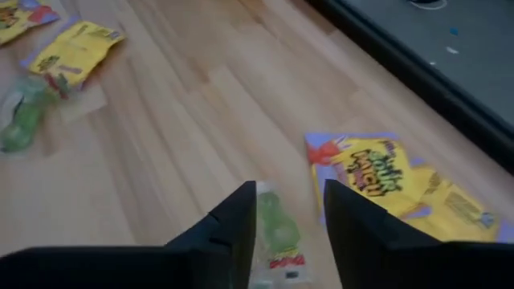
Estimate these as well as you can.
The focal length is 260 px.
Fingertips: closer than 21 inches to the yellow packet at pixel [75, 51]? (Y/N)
Y

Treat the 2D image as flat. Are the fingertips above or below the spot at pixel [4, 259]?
above

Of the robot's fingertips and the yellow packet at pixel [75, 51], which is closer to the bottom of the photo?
the robot's fingertips

